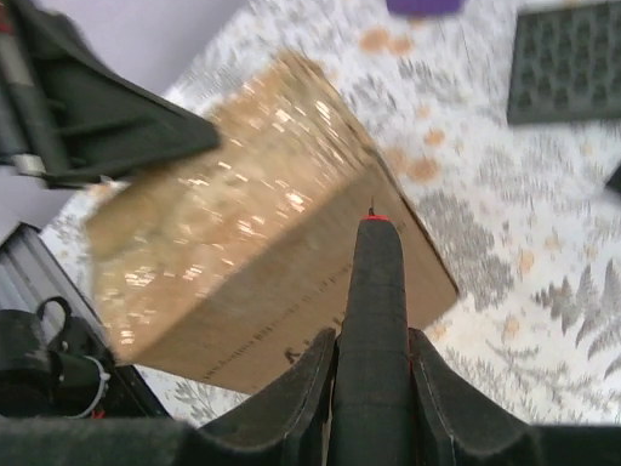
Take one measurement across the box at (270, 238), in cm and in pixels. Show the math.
Real size ≈ 16.1 cm
Edge pixels: (108, 334), (387, 170)
Size in the image = sqrt((387 - 108)^2 + (334 - 170)^2) = 324 px
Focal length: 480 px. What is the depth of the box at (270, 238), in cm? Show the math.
Distance = focal length * real size / size in the image = 480 * 16.1 / 324 = 23.9 cm
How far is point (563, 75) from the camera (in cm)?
43.9
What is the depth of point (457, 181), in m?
0.458
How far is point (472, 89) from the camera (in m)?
0.493
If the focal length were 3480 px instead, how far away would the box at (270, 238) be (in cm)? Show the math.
Distance = focal length * real size / size in the image = 3480 * 16.1 / 324 = 172.9 cm
